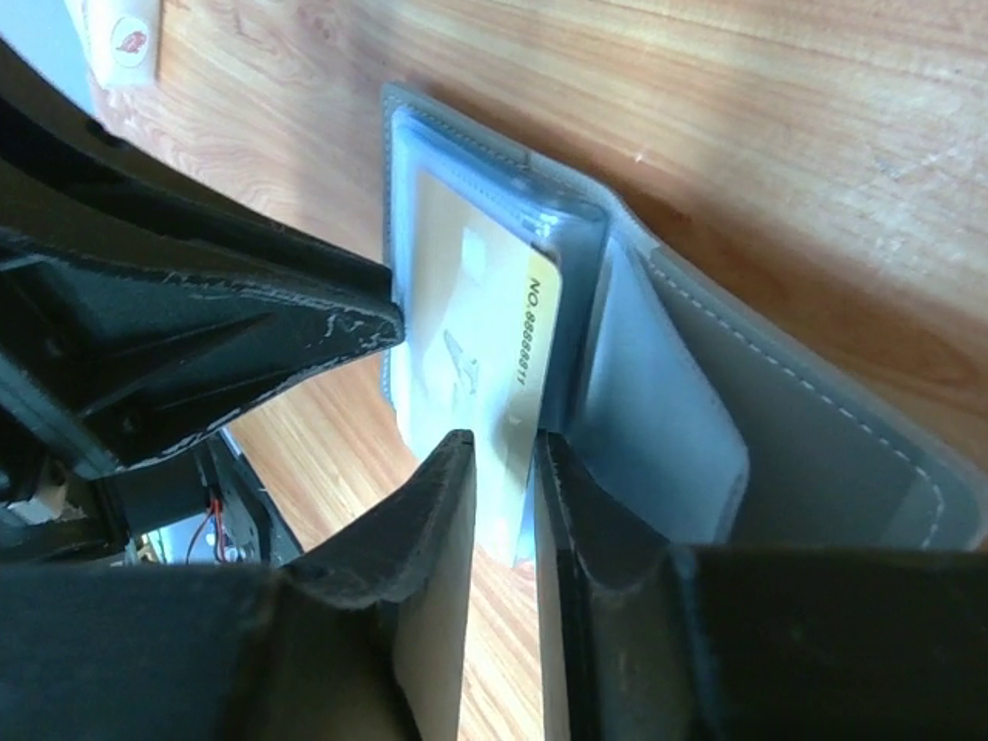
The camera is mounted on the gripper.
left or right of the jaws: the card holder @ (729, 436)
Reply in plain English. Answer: Measured against the claw, the card holder @ (729, 436) lies right.
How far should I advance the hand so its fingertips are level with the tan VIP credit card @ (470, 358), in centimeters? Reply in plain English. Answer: The gripper's remaining advance to be level with the tan VIP credit card @ (470, 358) is 1.9 centimeters.
